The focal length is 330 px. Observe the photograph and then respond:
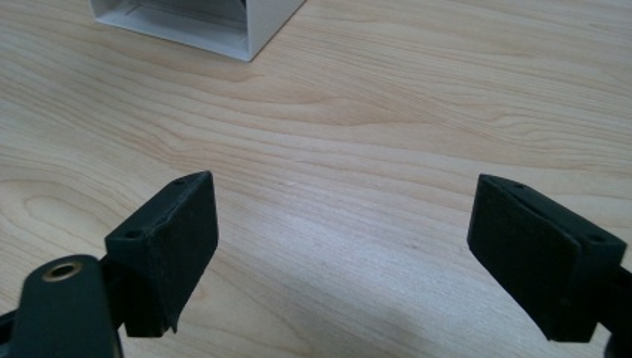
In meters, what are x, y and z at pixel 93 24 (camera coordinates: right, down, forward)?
(-0.170, -0.118, 0.246)

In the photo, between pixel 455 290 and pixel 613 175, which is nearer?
pixel 455 290

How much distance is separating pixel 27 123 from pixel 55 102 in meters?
0.02

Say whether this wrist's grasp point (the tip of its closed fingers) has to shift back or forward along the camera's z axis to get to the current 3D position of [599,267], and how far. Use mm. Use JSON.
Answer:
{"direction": "back", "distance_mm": 51}

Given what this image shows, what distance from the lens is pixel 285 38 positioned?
236mm

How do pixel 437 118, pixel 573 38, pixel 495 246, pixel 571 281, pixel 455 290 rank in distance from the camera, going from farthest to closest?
pixel 573 38 > pixel 437 118 > pixel 455 290 > pixel 495 246 > pixel 571 281

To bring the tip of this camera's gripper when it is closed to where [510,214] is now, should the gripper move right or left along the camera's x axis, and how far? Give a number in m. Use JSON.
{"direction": "right", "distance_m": 0.039}

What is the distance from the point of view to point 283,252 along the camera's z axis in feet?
0.46

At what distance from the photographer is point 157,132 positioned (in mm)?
181

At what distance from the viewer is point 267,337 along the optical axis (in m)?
0.12

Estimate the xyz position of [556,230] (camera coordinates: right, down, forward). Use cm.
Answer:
(5.0, 1.1, 6.6)

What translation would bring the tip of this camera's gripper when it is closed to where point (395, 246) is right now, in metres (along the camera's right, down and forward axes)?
(0.026, 0.023, 0.029)

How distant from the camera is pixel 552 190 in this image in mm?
160

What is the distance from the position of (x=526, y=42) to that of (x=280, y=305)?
250 millimetres

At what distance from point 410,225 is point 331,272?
43mm

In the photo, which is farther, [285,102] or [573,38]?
[573,38]

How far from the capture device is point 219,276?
133 millimetres

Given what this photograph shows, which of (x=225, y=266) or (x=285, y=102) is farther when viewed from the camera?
(x=285, y=102)

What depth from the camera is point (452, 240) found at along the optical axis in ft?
0.47

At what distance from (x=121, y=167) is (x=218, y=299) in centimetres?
9.0

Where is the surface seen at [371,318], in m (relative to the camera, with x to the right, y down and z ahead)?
(0.022, 0.054, 0.124)

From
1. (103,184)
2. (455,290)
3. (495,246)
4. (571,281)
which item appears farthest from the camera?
(103,184)

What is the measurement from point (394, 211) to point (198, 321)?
95mm

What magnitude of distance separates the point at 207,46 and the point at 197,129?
7.8 centimetres

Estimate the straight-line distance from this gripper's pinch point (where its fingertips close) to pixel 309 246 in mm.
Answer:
39

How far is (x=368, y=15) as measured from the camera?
10.04 inches

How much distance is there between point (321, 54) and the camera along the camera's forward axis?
224 mm
